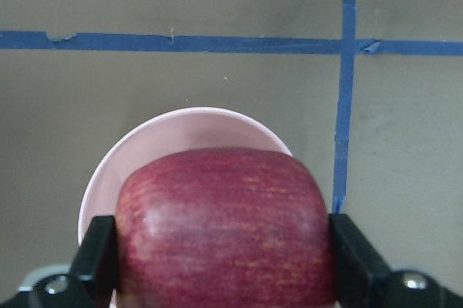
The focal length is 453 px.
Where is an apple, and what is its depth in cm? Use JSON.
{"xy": [221, 246], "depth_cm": 13.3}
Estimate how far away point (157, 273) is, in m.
0.135
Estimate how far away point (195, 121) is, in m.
0.249
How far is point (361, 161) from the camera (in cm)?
30.9
